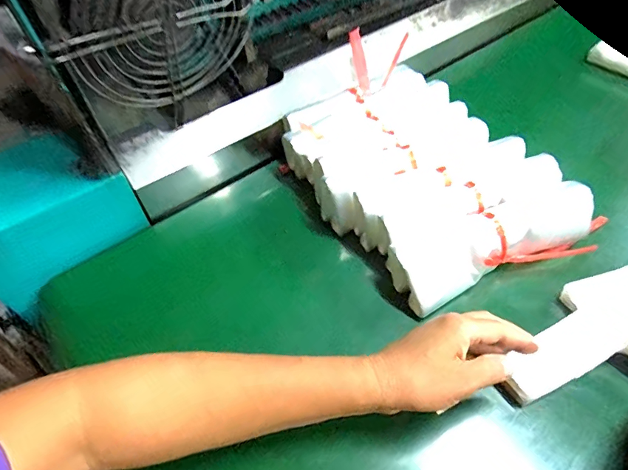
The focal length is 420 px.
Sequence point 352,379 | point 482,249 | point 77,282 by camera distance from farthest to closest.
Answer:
point 77,282, point 482,249, point 352,379

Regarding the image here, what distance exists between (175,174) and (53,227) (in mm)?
134

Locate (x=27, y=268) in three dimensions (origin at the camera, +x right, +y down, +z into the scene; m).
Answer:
(-0.301, 0.036, 0.442)

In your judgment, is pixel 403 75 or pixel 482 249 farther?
pixel 403 75

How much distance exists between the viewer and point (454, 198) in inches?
16.63

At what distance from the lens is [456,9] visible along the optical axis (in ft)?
2.06

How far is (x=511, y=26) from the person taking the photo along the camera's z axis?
68.7 centimetres

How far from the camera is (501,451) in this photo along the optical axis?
1.066 feet

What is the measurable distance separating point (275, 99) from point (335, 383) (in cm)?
35.4

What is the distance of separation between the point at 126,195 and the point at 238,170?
139 millimetres

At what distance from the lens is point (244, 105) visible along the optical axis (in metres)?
0.50

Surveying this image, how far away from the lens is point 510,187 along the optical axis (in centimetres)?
42.6

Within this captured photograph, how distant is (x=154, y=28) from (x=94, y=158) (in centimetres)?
16.6

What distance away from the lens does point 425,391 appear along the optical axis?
0.28 metres

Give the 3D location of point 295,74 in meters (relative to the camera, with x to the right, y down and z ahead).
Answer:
(-0.023, -0.201, 0.524)

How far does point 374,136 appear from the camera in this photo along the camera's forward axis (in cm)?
47.8

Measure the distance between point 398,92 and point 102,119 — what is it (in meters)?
0.35

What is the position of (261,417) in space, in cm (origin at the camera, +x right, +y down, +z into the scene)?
(-3.6, 12.4, 28.4)

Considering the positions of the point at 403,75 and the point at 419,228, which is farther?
the point at 403,75

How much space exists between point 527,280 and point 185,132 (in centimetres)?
40.2

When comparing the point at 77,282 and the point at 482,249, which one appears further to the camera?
the point at 77,282

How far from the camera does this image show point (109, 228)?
0.47 m

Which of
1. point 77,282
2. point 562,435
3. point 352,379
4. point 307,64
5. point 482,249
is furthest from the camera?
point 307,64
